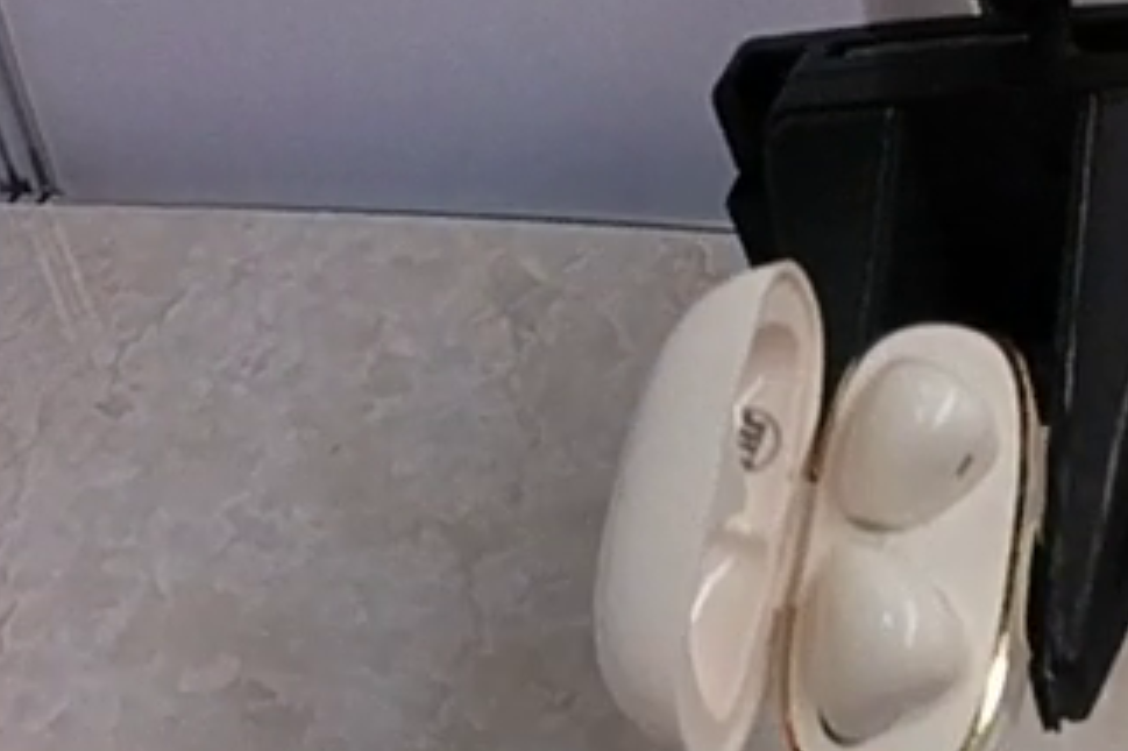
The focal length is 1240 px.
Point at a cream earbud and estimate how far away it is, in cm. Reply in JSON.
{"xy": [920, 438], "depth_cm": 12.3}
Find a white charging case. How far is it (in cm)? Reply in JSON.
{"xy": [724, 525], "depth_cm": 12.0}
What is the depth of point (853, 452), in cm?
12.7
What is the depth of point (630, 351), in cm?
55.4
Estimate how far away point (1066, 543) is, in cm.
13.2
